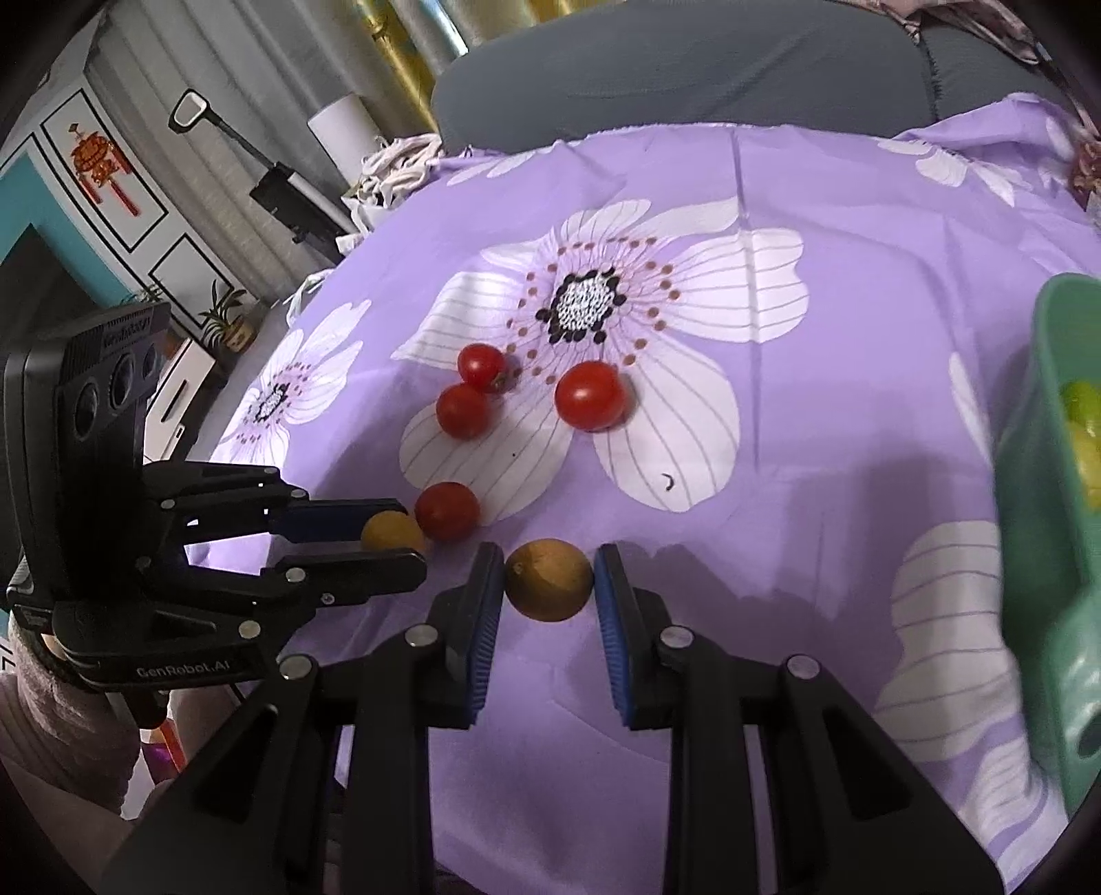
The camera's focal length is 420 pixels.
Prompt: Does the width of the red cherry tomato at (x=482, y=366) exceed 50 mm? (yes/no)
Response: No

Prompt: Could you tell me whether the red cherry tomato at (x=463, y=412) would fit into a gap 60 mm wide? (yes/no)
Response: Yes

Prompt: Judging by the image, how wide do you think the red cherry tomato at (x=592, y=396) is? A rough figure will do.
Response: Approximately 30 mm

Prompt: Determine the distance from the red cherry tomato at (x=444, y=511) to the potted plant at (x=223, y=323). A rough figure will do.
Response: Approximately 2343 mm

